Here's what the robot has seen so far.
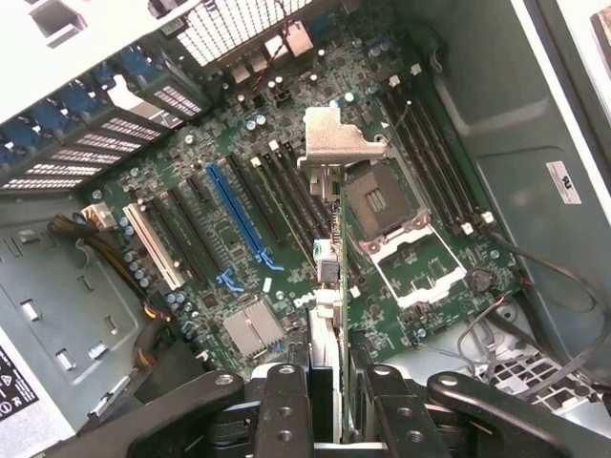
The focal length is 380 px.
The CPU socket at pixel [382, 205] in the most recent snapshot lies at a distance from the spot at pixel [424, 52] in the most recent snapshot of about 13.6 cm.
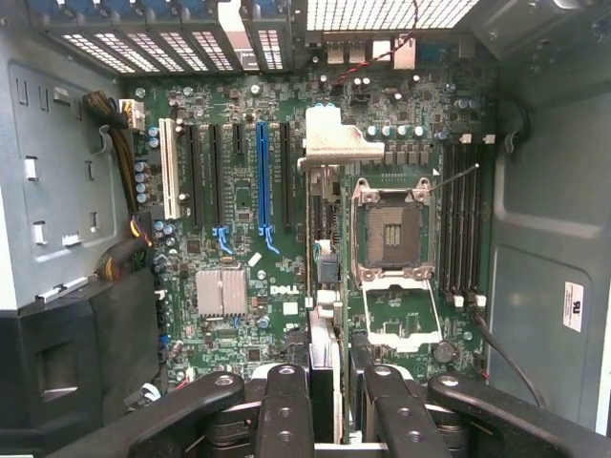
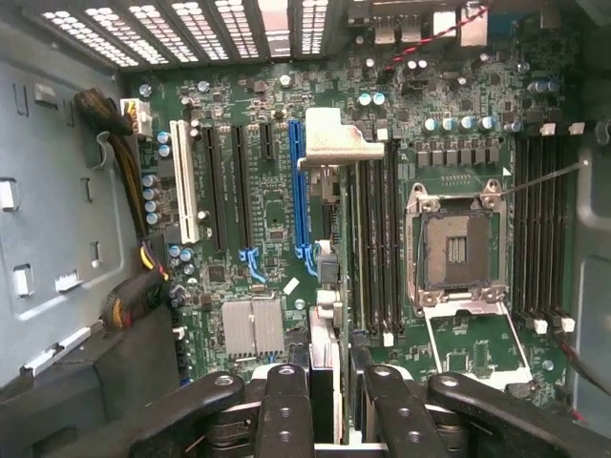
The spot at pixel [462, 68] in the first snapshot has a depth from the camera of 28.2 cm.
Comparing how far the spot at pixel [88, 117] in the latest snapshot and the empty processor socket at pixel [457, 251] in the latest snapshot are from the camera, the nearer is the spot at pixel [88, 117] in the latest snapshot.
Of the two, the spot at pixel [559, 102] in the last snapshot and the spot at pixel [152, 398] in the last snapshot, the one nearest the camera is the spot at pixel [152, 398] in the last snapshot.
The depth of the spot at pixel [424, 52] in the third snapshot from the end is 31.8 cm.
